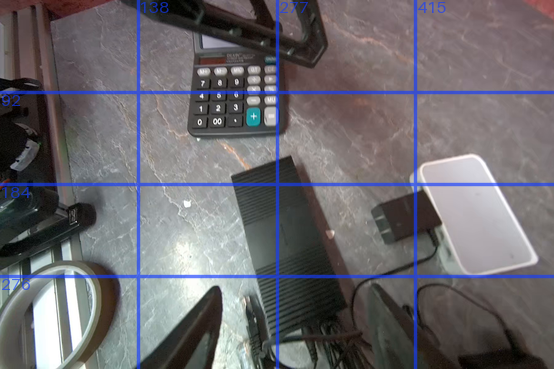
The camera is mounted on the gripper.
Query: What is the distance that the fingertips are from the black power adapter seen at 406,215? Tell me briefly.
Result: It measures 148 mm.
